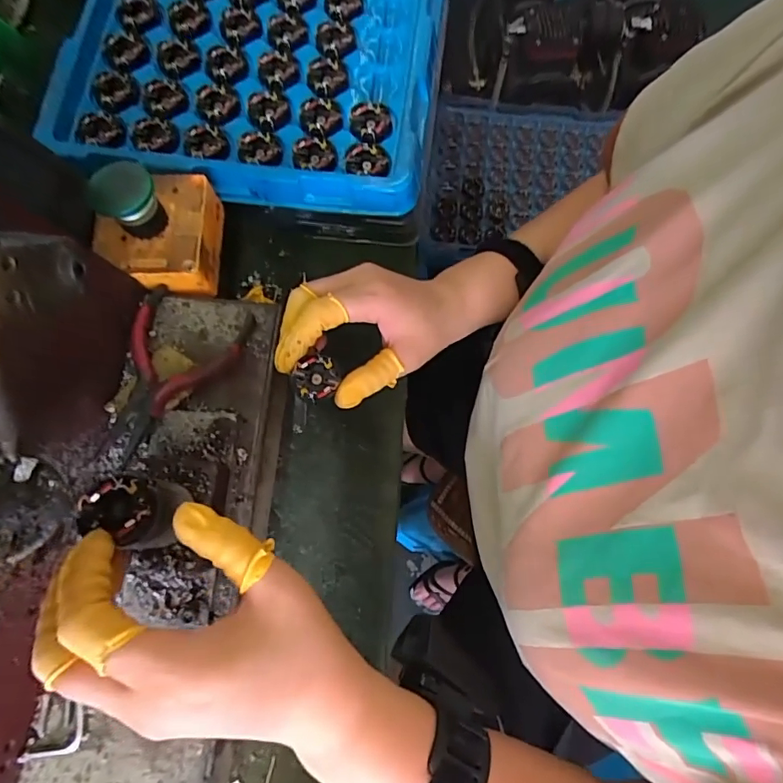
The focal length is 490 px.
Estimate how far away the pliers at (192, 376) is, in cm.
30.8
